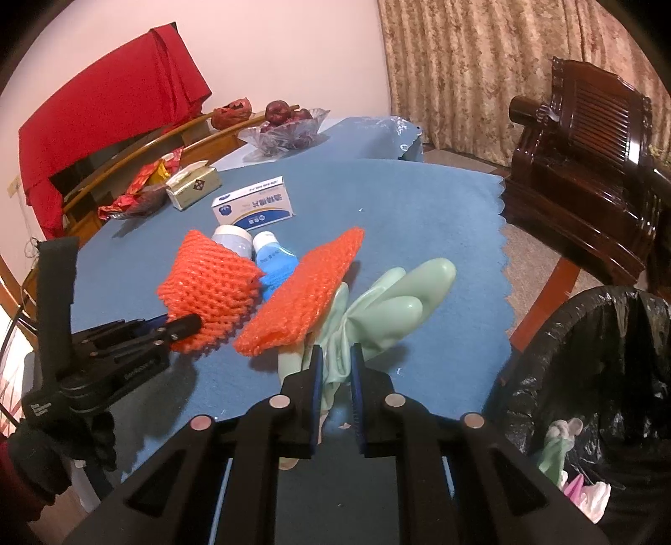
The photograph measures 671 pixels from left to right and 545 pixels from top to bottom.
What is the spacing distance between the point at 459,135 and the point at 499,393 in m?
2.241

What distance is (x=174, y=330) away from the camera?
173mm

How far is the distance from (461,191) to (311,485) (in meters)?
0.371

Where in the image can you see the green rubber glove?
(386, 302)

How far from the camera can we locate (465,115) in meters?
1.533

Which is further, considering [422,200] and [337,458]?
[422,200]

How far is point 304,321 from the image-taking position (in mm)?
133

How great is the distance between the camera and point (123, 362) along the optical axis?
10.8cm

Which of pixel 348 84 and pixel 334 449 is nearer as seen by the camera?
pixel 334 449

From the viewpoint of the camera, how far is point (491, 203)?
289 millimetres

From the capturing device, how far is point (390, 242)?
0.267 m

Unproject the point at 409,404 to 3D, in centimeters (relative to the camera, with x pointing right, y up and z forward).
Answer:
(2.3, -3.8, 7.4)

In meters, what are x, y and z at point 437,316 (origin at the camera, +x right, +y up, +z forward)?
(0.081, -0.024, 0.194)

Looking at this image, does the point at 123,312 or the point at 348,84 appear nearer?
the point at 123,312

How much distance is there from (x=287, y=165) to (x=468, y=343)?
0.508 m

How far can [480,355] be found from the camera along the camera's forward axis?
16.2cm

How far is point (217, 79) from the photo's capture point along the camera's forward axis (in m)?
1.132

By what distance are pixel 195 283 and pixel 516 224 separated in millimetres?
1326
